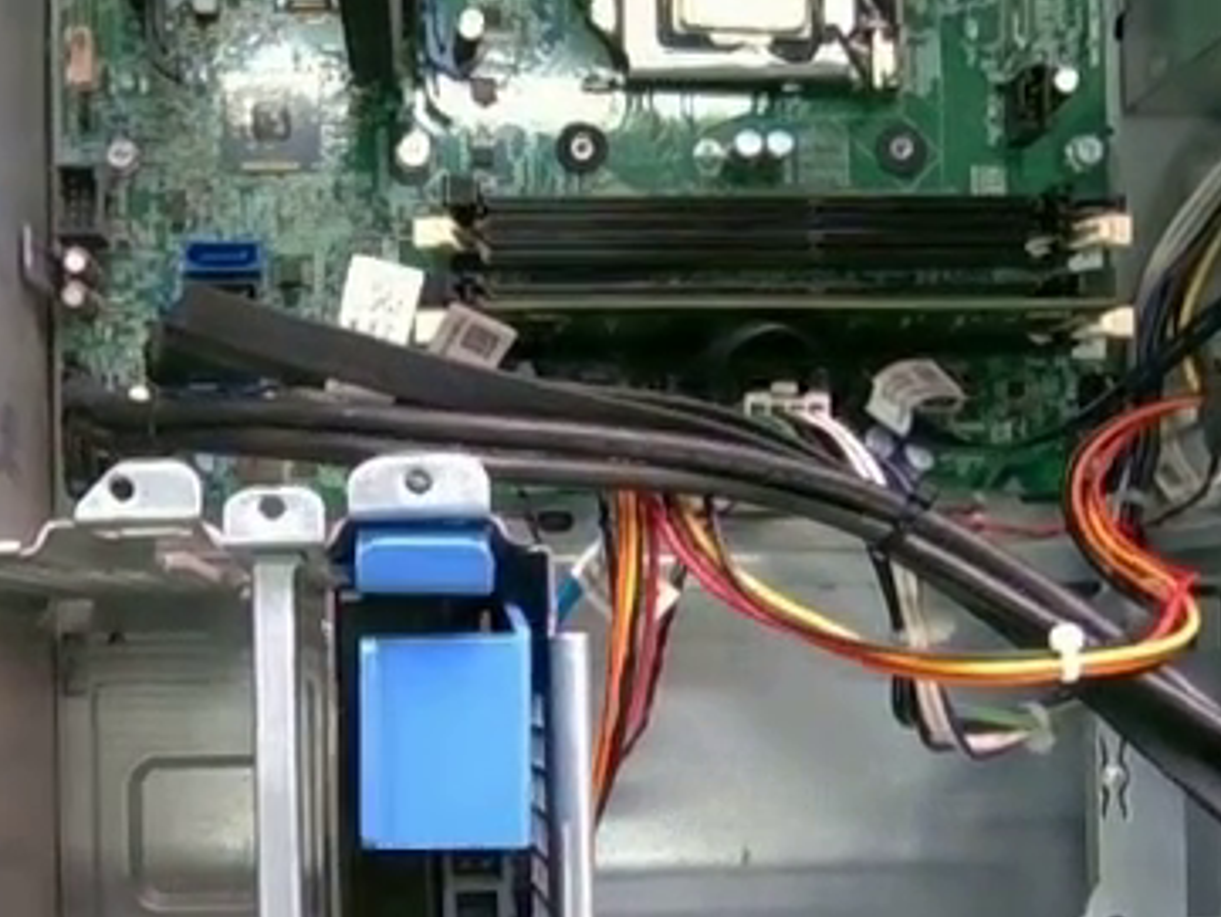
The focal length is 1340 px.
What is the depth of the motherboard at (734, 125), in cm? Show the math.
Real span: about 24.3 cm
Opposite edges: (59, 125), (1107, 125)
Apparent span = 1107 - 59 = 1048 px
Depth = focal length * real span / apparent span = 1340 * 24.3 / 1048 = 31.1 cm
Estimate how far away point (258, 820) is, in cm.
16.7
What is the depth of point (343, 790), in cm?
16.7
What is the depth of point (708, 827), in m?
0.32
